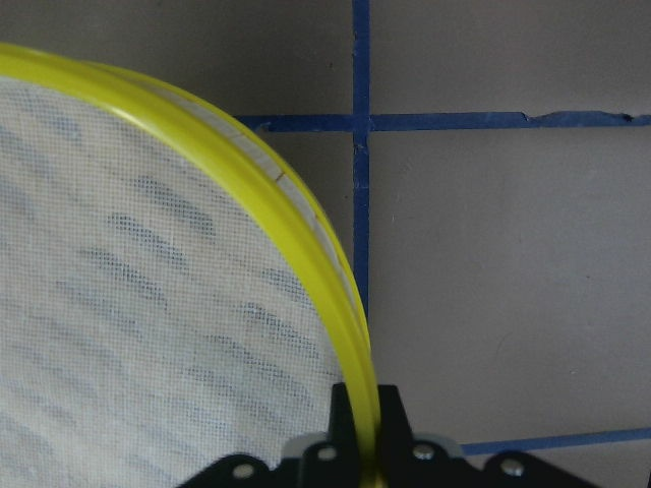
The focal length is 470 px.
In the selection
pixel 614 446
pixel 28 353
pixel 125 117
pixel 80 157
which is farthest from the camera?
pixel 614 446

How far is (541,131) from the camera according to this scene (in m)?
0.297

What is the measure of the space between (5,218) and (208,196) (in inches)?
2.61

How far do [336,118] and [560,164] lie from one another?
148mm

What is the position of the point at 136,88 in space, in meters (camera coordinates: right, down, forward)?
(-0.044, -0.036, 0.108)

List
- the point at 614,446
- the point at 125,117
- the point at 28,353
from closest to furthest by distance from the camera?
the point at 125,117 → the point at 28,353 → the point at 614,446

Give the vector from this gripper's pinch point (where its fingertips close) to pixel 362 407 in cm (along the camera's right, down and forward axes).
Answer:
(-0.3, -1.5, -3.7)

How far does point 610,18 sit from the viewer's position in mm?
285

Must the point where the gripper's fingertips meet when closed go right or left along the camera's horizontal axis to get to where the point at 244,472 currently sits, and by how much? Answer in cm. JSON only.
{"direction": "left", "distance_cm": 3.0}

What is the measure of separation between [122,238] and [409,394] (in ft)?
0.816

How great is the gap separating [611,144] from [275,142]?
0.215 metres

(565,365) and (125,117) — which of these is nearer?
(125,117)

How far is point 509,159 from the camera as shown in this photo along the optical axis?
0.982 ft

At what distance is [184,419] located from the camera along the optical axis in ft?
0.523

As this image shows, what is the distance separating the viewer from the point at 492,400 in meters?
0.341

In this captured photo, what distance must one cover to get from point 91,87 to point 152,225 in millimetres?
47

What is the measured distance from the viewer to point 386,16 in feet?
0.894

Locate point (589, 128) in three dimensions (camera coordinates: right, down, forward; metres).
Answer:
(0.166, -0.073, 0.299)

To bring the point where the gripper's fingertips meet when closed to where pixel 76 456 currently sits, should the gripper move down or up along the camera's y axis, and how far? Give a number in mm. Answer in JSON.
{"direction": "down", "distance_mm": 19}

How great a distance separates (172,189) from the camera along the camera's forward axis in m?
0.139

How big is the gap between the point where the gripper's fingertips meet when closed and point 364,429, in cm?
3.6

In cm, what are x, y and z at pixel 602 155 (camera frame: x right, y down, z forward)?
(17.7, -5.7, 30.4)

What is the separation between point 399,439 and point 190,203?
88 mm

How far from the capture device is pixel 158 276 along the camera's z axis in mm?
148

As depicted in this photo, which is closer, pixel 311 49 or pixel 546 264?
pixel 311 49

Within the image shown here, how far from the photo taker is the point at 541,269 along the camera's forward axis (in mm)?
320

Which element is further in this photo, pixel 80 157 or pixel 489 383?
pixel 489 383
